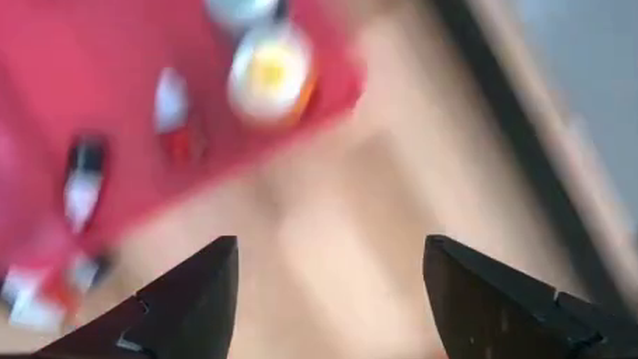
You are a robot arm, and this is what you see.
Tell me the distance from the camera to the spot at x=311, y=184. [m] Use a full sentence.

In this image, the depth of the spot at x=311, y=184 is roughly 0.270 m.

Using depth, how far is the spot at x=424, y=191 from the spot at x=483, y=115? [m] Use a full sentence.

The distance from the spot at x=424, y=191 to the spot at x=483, y=115 is 0.056 m.

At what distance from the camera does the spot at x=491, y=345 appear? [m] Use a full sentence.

The camera is separated from the spot at x=491, y=345 by 0.082 m.

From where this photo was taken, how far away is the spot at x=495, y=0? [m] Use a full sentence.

The camera is separated from the spot at x=495, y=0 by 0.259 m.

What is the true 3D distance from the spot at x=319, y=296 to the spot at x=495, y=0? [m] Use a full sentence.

Going straight from the spot at x=319, y=296 to the spot at x=495, y=0 covers 0.197 m.

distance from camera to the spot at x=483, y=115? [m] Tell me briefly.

The spot at x=483, y=115 sits 0.272 m from the camera.

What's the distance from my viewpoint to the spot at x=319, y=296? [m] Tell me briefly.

The scene depth at the spot at x=319, y=296 is 0.275 m.

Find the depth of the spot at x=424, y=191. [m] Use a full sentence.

The z-distance from the camera to the spot at x=424, y=191 is 0.273 m.

